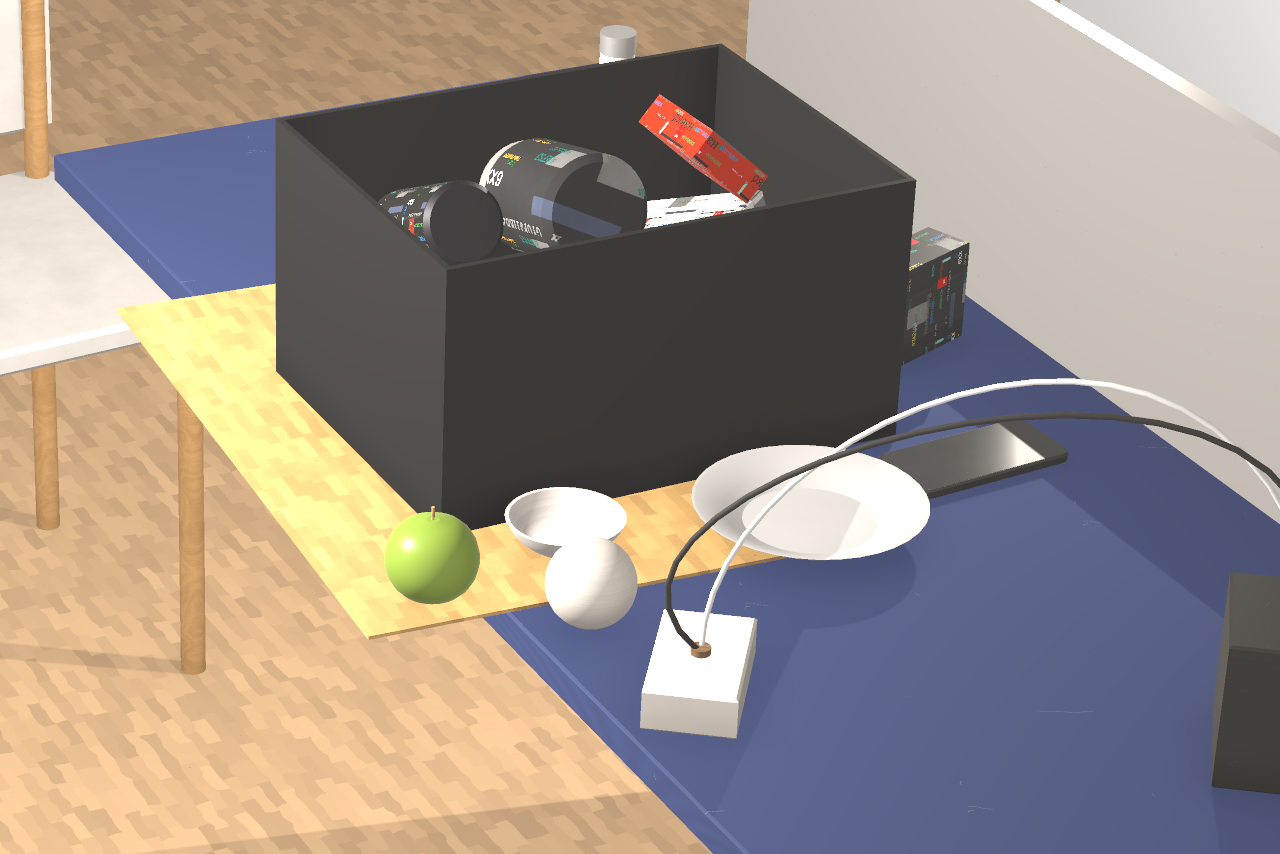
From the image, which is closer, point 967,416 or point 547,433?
point 547,433

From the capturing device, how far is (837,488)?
3.002 meters

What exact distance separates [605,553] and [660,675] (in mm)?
123

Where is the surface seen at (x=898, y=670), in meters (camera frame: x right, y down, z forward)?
(0.183, 0.173, 2.783)

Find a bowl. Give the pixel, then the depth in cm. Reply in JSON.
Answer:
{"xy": [563, 517], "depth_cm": 294.0}

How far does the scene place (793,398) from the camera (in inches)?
119.29

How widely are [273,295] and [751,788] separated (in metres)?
0.821

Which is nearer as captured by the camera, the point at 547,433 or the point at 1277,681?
the point at 1277,681

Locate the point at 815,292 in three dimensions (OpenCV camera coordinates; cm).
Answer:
(13.4, -10.3, 299.5)

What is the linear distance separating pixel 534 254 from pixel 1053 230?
0.732m

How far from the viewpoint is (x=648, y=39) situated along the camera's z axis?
242.78 inches

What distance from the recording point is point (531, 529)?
115.13 inches

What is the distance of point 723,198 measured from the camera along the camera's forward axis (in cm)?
312.9

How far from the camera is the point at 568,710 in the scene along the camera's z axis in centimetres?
438.3

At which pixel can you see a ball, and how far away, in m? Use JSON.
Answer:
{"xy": [591, 583], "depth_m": 2.775}

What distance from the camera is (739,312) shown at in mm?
2967

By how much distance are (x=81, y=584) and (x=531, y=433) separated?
69.68 inches

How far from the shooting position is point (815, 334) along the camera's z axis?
9.886 feet

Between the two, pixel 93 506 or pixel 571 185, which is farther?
pixel 93 506
